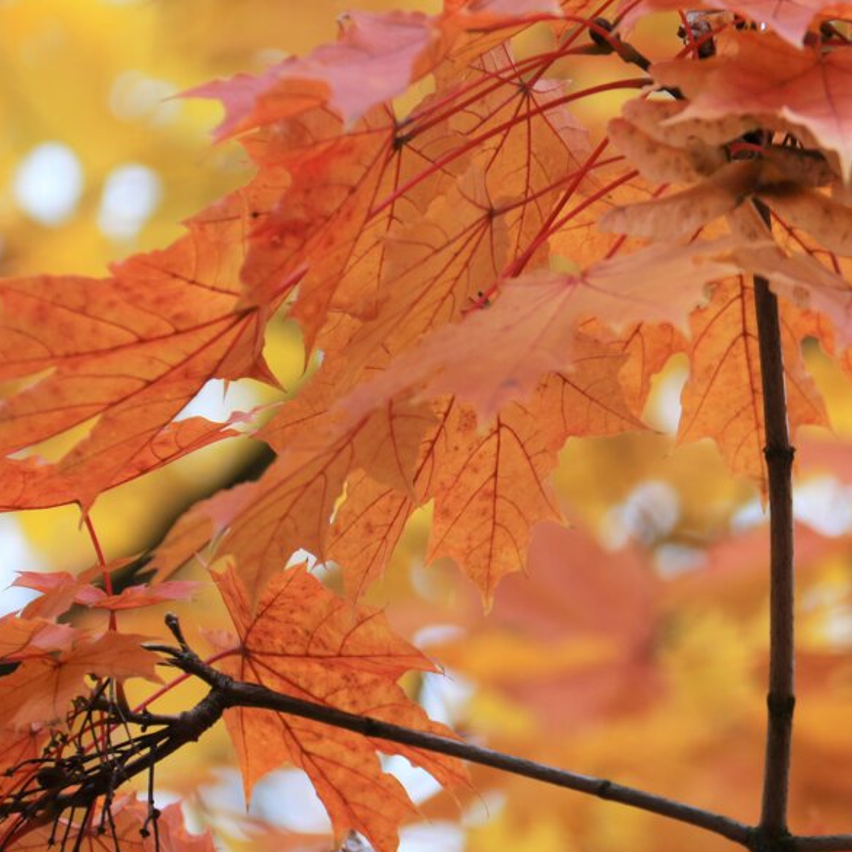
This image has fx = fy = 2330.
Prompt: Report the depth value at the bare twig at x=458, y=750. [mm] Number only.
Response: 736

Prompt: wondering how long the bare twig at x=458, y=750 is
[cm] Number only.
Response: 19.2

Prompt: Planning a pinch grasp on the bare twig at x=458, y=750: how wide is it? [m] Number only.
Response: 0.005

